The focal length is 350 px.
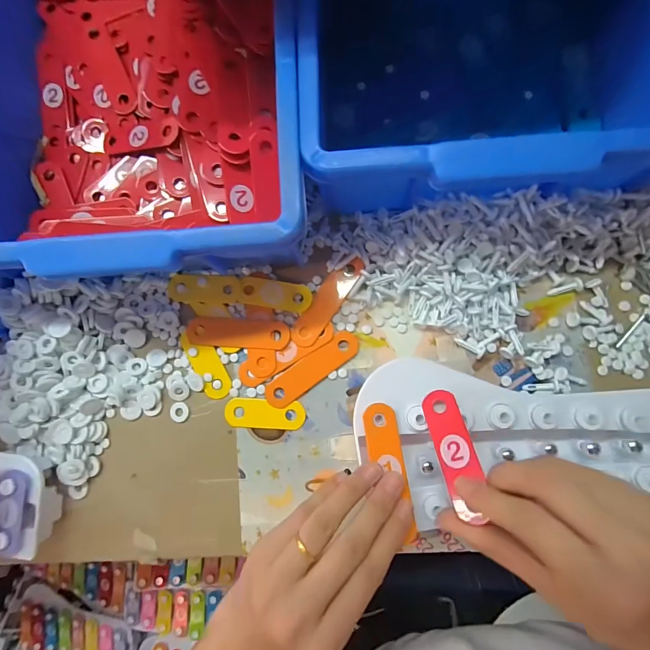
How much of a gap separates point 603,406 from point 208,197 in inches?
12.28

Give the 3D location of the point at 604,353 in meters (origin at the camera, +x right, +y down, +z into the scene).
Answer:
(0.213, 0.022, 0.263)

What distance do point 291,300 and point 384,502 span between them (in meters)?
0.16

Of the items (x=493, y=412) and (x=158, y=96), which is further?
(x=158, y=96)

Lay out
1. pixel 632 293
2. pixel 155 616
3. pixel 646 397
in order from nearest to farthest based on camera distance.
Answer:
pixel 646 397 → pixel 632 293 → pixel 155 616

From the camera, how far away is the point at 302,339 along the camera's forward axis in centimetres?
28.0

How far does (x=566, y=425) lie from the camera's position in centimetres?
23.1

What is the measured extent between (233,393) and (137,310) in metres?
0.11

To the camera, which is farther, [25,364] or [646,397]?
[25,364]

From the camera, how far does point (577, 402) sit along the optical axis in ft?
0.76

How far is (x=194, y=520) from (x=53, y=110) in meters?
0.37

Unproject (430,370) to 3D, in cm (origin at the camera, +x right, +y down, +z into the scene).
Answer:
(7.4, 3.2, 24.3)

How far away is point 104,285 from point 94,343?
0.156 feet

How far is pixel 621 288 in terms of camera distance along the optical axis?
0.27 metres

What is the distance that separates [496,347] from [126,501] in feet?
1.05

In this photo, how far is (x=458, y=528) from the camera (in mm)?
194

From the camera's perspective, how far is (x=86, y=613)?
2.005 ft

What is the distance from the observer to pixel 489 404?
238 mm

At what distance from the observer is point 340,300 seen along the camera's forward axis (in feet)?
0.93

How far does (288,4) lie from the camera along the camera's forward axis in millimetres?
210

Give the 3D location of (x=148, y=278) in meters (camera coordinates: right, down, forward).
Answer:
(-0.148, -0.039, 0.289)

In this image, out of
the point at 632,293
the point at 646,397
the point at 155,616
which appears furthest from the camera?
the point at 155,616

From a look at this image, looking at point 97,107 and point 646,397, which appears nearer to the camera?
point 646,397
